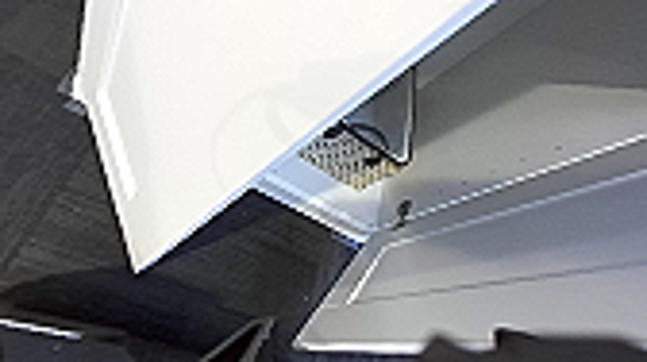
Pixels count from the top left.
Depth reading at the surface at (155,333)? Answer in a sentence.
It's 25.5 inches away.
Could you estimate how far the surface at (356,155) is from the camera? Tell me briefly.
Somewhere near 33.7 inches.
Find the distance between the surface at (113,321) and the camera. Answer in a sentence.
The depth is 24.2 inches.
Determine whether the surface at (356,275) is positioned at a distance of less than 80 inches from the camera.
yes
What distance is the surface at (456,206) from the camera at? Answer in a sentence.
The camera is 30.8 inches from the surface at (456,206).
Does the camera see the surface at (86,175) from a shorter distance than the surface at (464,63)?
yes
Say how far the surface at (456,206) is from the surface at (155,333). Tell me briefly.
Close to 26.5 inches.
